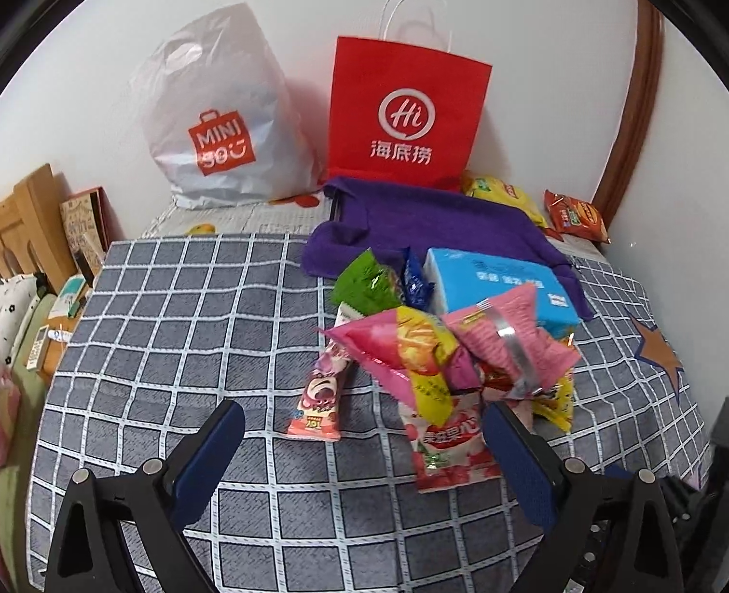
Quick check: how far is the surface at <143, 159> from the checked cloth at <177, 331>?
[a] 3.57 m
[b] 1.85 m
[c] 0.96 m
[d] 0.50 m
d
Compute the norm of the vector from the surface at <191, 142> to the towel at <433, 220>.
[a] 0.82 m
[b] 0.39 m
b
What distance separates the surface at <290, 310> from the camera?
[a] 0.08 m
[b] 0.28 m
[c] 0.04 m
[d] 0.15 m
b
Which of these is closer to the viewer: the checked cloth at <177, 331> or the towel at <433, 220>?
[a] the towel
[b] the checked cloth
b
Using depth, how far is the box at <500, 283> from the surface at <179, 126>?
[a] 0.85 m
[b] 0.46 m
b
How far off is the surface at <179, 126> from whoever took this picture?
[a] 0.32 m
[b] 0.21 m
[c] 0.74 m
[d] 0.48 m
a
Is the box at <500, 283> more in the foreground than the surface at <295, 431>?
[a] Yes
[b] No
b
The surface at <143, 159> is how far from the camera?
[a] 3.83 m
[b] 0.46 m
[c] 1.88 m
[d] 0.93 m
b
